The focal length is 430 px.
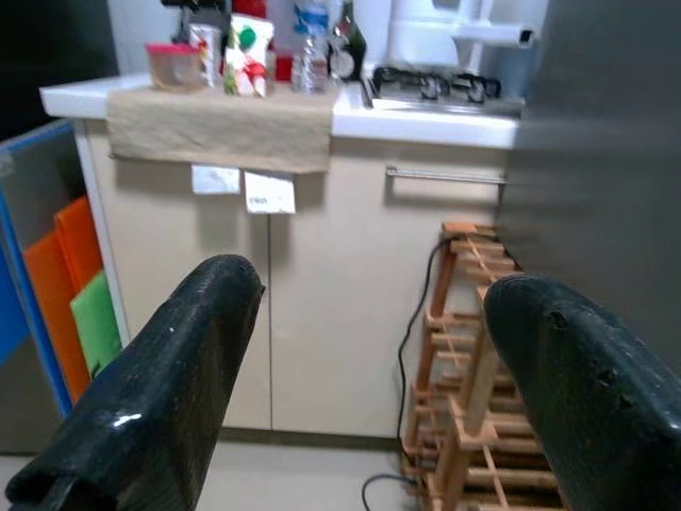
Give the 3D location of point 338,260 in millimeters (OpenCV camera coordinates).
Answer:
(2, 20, 720)

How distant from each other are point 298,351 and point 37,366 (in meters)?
0.473

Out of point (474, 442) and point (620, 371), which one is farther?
point (474, 442)

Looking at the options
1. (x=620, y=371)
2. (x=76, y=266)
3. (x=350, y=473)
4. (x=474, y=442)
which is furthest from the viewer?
(x=350, y=473)

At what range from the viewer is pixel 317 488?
0.870 m

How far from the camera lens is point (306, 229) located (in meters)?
0.698

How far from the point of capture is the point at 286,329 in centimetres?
79.1

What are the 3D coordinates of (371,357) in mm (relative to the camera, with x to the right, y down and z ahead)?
(65, 206, 809)

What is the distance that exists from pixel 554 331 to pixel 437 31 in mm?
868

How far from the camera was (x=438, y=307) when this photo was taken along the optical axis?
723 millimetres

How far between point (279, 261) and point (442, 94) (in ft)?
1.250

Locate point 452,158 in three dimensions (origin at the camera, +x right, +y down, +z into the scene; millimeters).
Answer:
(172, -134, 636)

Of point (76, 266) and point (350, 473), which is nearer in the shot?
point (76, 266)

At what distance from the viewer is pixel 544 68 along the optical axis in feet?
1.735

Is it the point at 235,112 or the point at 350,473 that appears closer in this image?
the point at 235,112

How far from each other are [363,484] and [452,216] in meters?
0.594

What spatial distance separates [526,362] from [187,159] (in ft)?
2.026

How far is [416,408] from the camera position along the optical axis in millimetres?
804

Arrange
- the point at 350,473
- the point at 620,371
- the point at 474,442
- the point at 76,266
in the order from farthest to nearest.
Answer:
the point at 350,473 → the point at 76,266 → the point at 474,442 → the point at 620,371

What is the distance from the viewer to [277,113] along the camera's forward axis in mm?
602

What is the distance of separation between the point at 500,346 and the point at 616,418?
0.123 feet

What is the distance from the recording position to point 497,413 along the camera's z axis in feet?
1.753

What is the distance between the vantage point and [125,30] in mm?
1023
